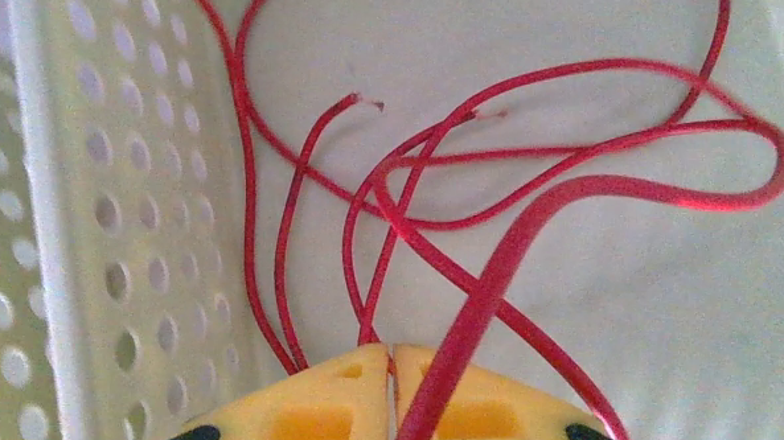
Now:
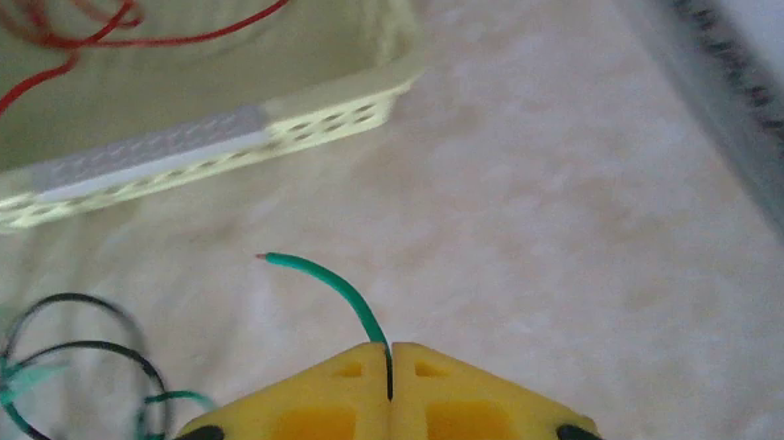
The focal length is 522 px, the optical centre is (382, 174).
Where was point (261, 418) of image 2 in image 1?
on the gripper
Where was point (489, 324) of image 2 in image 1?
out of view
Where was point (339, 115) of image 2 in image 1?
out of view
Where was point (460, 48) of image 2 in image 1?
out of view
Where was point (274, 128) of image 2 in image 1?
out of view
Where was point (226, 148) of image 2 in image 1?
out of view
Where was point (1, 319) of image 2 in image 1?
out of view
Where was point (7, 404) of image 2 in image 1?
out of view
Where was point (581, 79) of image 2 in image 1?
out of view
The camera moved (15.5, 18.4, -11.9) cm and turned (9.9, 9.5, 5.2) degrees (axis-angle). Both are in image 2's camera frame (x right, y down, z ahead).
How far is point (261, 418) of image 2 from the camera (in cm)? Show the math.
In image 1: it moves with the camera, so can't triangulate
Depth by eye ≈ 6.6 cm
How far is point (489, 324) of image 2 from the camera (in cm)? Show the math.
In image 1: out of view, so can't triangulate
Depth by eye ≈ 24.6 cm
